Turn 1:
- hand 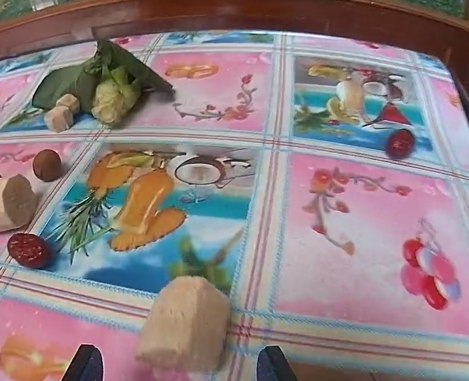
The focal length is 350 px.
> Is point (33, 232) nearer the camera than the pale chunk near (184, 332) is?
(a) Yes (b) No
(b)
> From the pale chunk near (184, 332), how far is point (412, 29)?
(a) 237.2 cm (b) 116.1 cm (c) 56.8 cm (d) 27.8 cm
(b)
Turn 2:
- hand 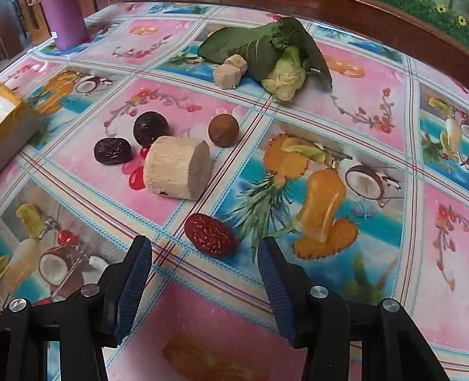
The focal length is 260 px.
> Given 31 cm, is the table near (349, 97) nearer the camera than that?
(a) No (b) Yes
(b)
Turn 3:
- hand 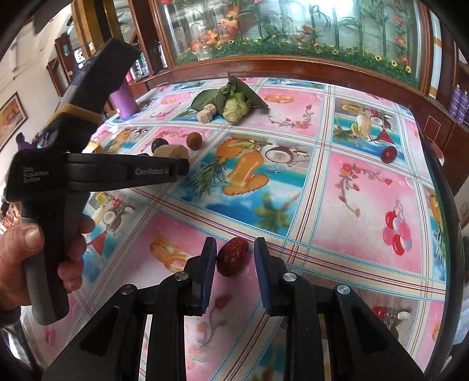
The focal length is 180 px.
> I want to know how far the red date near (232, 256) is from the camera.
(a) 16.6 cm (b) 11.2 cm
(b)
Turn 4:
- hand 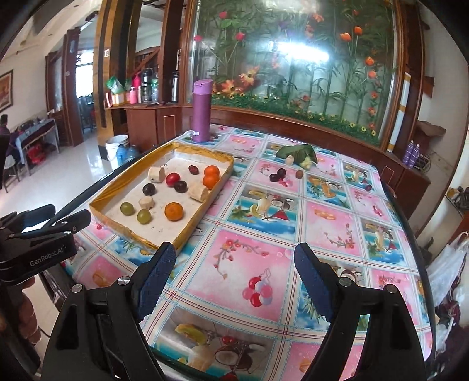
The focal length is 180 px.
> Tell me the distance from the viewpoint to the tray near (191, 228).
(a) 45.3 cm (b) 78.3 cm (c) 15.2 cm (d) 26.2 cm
(d)
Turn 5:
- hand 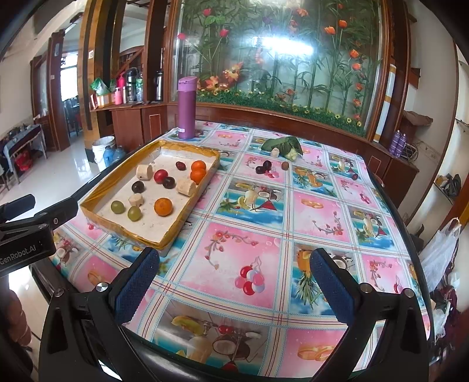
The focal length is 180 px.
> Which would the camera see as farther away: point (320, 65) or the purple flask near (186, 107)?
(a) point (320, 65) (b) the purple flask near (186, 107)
(a)
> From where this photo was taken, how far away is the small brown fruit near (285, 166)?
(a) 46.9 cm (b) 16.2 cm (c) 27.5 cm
(a)
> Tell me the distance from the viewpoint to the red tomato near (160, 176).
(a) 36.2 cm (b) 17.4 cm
(a)
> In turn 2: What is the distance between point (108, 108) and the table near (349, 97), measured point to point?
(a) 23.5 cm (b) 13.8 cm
(a)
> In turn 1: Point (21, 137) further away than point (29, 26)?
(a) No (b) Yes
(a)
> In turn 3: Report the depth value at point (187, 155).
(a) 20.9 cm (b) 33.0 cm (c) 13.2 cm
(a)
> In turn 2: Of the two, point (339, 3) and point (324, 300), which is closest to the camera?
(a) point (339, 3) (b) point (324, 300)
(b)
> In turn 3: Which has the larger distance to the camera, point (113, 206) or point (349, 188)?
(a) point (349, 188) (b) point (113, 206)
(b)
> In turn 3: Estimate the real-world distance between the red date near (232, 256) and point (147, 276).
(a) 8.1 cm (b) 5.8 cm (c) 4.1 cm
(a)
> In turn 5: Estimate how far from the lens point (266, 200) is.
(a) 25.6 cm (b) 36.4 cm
(b)
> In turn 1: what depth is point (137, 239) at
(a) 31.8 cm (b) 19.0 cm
(b)
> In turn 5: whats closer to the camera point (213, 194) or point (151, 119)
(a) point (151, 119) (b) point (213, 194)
(b)
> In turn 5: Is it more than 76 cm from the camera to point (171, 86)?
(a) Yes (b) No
(a)
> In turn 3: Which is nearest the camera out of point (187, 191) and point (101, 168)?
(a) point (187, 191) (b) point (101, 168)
(b)
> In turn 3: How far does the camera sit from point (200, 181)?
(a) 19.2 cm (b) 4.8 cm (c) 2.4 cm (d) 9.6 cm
(a)
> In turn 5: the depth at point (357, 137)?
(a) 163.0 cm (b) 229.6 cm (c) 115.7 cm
(c)
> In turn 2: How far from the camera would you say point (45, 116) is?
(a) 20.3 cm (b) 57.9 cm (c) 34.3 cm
(a)
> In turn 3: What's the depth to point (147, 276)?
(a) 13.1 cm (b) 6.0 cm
(a)
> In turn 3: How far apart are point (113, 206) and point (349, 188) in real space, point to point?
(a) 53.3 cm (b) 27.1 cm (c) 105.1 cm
(b)
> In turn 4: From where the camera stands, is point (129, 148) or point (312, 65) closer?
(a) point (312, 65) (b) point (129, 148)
(a)
